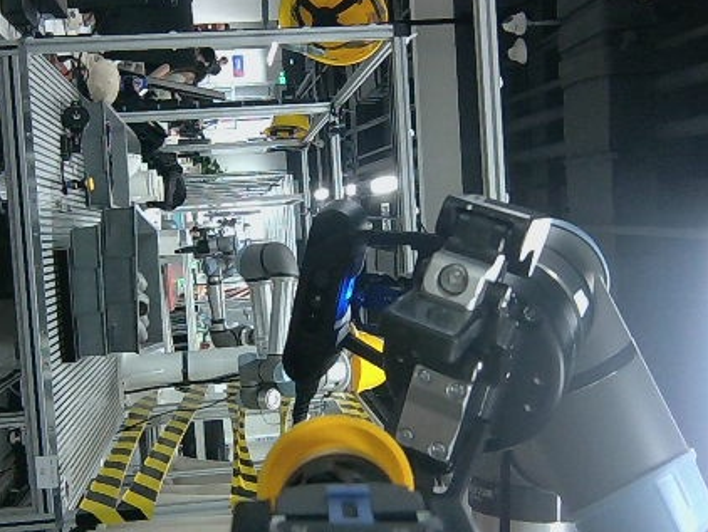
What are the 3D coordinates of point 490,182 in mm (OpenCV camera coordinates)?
(228, -141, 1330)

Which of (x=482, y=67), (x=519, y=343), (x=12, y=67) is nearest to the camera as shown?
(x=519, y=343)

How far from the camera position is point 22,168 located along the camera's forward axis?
70.14 inches

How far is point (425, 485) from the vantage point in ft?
0.888

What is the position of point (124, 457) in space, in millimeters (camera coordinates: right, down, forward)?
(-730, 611, 2432)

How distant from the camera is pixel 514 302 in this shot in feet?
0.972

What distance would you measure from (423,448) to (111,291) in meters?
1.884

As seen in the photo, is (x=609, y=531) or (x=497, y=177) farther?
(x=497, y=177)

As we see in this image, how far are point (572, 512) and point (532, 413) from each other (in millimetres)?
161

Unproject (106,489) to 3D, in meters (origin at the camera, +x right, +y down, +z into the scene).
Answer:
(-0.683, 0.617, 2.101)

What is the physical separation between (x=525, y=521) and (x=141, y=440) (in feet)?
8.368

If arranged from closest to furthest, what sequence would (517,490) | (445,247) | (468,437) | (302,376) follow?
(445,247)
(468,437)
(302,376)
(517,490)

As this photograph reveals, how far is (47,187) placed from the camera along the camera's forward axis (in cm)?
191.7

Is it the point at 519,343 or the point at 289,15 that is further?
the point at 289,15

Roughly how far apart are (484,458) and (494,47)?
3.079ft

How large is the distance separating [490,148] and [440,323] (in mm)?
1109

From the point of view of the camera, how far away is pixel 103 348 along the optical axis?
2.011 meters

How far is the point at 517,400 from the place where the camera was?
29.8cm

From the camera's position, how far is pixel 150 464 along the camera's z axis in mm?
2320

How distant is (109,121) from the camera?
242.1 cm

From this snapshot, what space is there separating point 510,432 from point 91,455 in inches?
88.74

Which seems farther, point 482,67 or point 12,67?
point 12,67

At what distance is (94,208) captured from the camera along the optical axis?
7.826 feet
